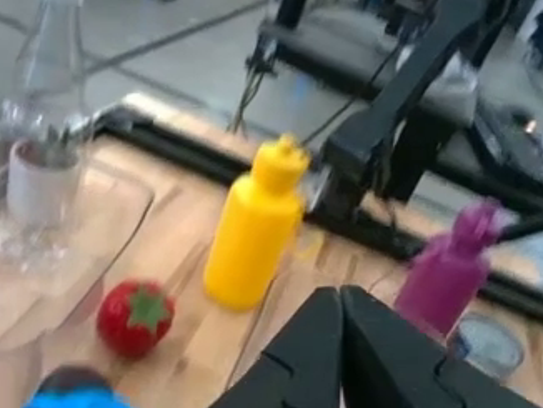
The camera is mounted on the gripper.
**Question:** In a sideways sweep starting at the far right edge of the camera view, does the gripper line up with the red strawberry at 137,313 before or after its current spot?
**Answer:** After.

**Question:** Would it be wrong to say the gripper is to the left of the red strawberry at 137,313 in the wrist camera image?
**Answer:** Yes.

